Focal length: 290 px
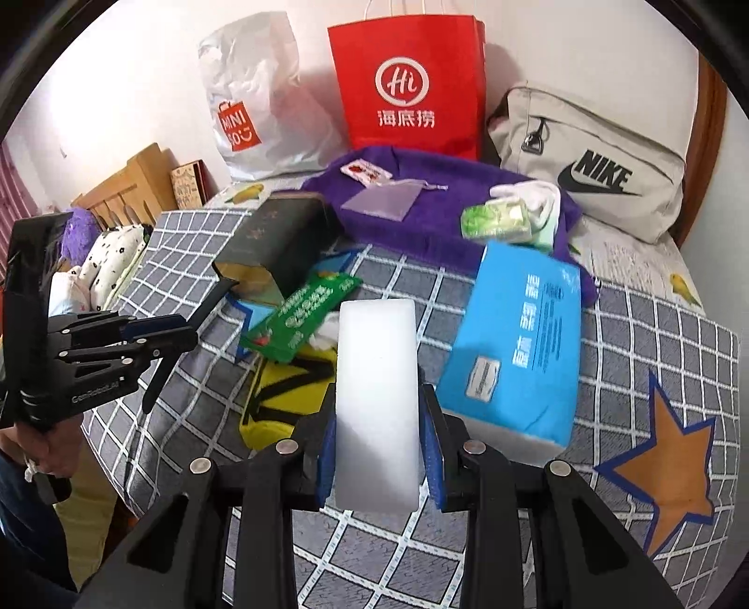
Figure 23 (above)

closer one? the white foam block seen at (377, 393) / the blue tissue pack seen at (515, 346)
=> The white foam block.
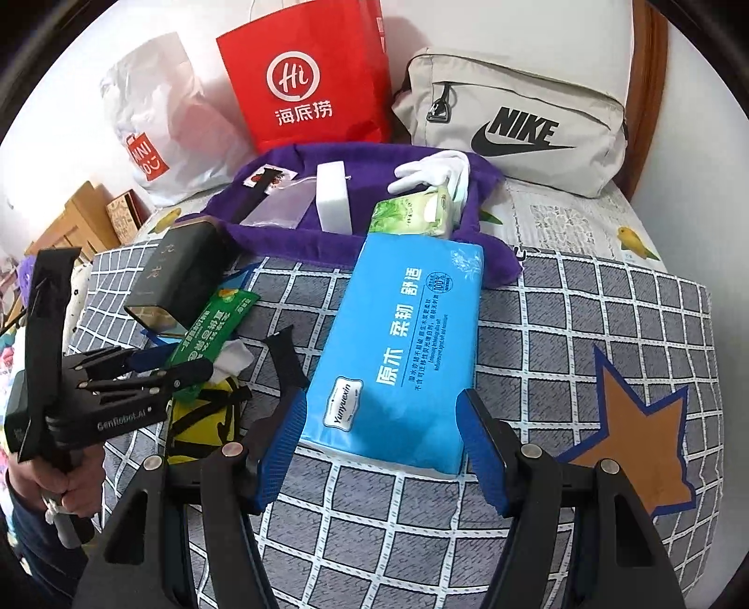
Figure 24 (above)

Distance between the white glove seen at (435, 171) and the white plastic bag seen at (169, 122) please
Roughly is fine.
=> 41 cm.
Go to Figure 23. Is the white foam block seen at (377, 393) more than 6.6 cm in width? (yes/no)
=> No.
